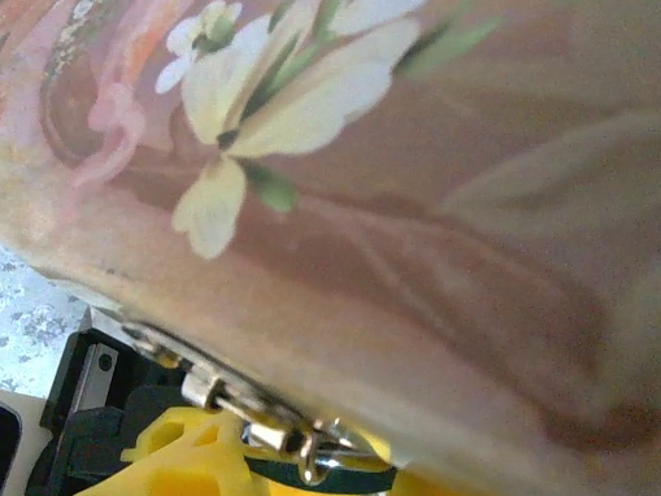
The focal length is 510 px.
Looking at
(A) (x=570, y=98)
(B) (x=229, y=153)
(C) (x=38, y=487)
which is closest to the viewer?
(A) (x=570, y=98)

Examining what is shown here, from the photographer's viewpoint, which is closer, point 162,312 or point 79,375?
point 162,312

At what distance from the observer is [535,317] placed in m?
0.052

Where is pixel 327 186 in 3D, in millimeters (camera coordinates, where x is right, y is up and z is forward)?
(0, 8, 68)

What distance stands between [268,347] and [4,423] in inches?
4.10

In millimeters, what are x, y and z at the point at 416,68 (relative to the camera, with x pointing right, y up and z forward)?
(11, 24, 68)

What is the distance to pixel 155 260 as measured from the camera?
0.078m

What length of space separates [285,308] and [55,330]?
657 millimetres

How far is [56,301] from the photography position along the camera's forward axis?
0.613m

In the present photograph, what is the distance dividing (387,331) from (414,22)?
0.044 metres

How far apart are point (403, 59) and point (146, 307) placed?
5.2 cm

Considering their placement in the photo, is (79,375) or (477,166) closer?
(477,166)

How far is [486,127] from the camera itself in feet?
0.200

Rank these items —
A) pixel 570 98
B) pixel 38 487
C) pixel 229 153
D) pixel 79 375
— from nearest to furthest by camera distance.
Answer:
pixel 570 98 < pixel 229 153 < pixel 38 487 < pixel 79 375

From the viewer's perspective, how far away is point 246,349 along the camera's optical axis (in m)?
0.065

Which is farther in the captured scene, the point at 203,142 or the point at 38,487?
the point at 38,487

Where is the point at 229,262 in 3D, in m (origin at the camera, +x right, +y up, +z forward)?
(-0.014, -0.002, 0.071)

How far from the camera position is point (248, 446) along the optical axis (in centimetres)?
7.6

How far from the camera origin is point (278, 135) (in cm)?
7.6

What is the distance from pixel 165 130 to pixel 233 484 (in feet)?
0.198

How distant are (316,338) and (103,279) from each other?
0.042m

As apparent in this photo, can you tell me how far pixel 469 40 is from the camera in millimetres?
66

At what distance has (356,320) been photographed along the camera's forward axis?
5.9cm
